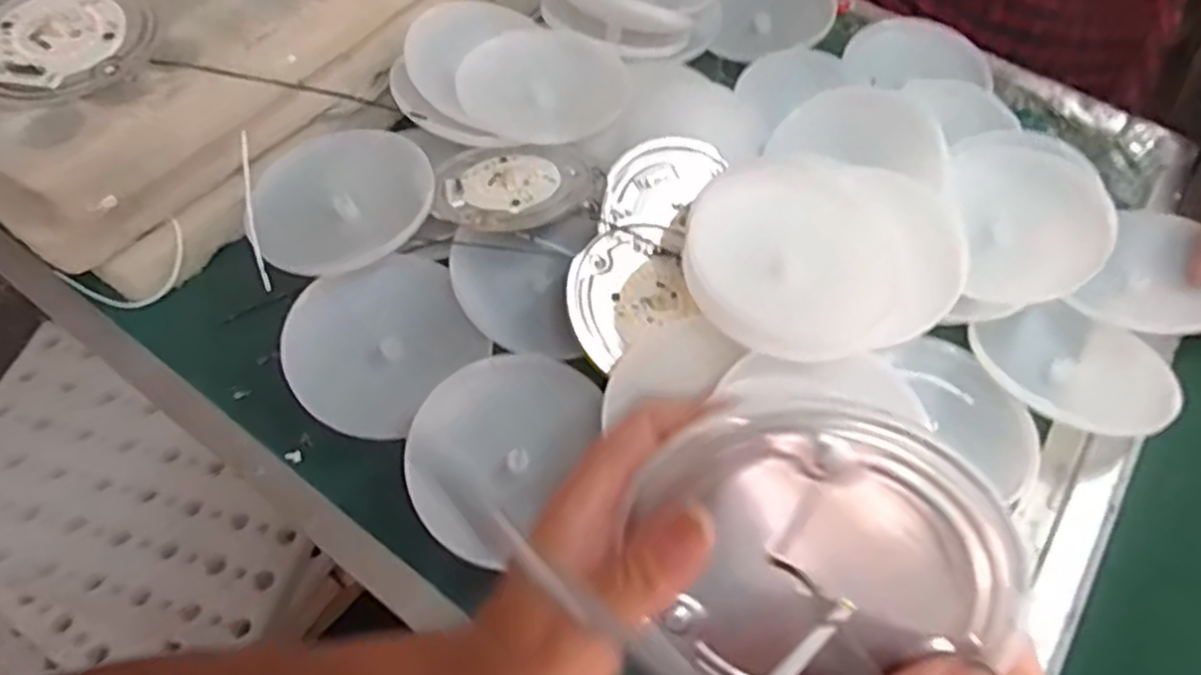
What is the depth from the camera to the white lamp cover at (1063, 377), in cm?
43.2
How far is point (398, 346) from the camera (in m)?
0.401
